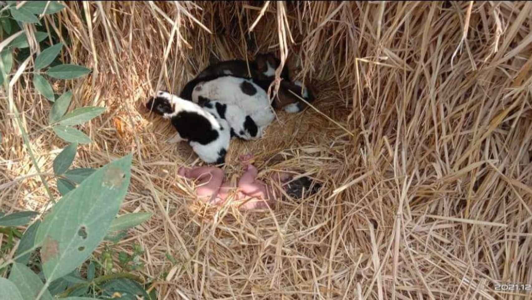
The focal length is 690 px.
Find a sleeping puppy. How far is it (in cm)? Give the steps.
Pixel: (193, 126)
Edge pixels: (156, 96), (226, 152)
Apparent size = √((226 - 156)² + (152 - 96)²) = 90 px
Real size ≈ 23.4 cm
Depth = focal length · real size / apparent size = 690 · 23.4 / 90 = 179.4 cm
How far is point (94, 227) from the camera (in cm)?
108.7
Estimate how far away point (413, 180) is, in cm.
154.8
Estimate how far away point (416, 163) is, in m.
1.533
